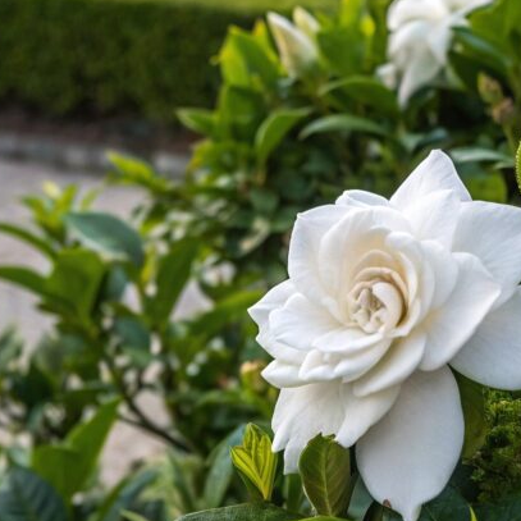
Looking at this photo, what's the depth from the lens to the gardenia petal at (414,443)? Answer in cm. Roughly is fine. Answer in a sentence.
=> Measured from the camera, the gardenia petal at (414,443) is 46 cm away.
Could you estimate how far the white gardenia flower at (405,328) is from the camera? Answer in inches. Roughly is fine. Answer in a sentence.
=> The estimated depth of the white gardenia flower at (405,328) from the camera is 18 in.
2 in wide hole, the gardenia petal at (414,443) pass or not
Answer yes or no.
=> Yes.
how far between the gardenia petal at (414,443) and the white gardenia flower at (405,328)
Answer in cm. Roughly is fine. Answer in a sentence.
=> The distance of the gardenia petal at (414,443) from the white gardenia flower at (405,328) is about 3 cm.
